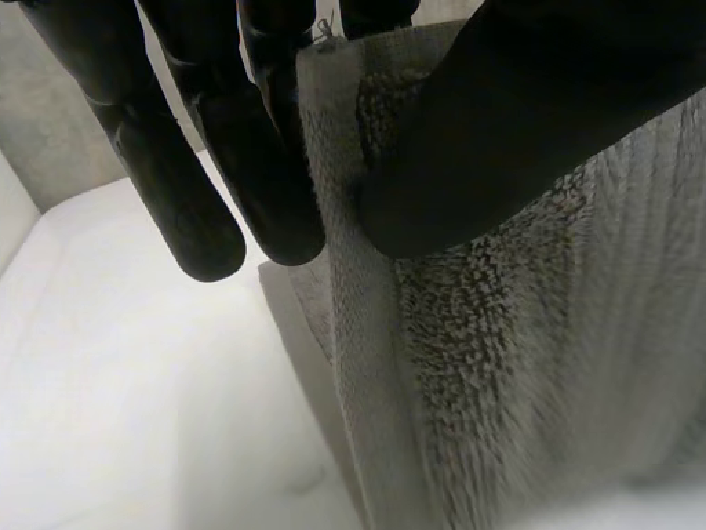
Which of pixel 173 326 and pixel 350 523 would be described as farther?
pixel 173 326

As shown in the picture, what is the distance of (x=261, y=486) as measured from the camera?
235 millimetres

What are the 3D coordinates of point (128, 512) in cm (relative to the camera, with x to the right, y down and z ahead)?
(-10.2, 11.2, 24.3)

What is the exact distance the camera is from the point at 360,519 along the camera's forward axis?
20.8 cm

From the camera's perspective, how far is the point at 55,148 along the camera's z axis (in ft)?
2.214

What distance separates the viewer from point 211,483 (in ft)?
0.799

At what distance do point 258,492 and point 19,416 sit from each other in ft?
0.629

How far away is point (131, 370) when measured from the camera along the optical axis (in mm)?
339

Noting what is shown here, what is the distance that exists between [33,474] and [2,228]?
1.286ft

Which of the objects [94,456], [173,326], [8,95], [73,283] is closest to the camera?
[94,456]

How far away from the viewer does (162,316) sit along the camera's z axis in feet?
1.263

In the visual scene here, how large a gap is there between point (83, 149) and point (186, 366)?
0.477 metres

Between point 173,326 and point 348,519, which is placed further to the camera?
point 173,326

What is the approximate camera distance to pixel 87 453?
285mm

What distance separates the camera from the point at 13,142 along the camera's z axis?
660 millimetres

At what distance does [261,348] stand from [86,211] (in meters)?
0.423

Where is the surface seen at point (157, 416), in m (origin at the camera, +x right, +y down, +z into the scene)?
(-0.106, 0.083, 0.294)

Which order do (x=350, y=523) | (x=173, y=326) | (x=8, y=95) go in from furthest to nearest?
(x=8, y=95) → (x=173, y=326) → (x=350, y=523)

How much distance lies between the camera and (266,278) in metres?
0.390

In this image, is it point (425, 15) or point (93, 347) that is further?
point (425, 15)

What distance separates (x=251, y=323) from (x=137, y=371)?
2.99 inches

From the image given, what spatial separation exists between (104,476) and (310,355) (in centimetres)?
12.0

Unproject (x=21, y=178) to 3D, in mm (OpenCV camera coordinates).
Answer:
(-416, -108, 678)
